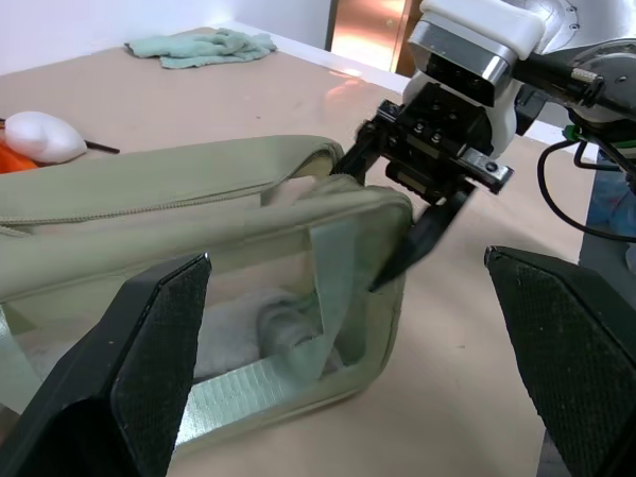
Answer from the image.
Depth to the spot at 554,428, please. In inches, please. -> 3 inches
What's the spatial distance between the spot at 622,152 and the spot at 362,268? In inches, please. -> 7 inches
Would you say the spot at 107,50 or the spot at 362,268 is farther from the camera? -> the spot at 107,50
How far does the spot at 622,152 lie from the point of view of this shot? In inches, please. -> 10 inches
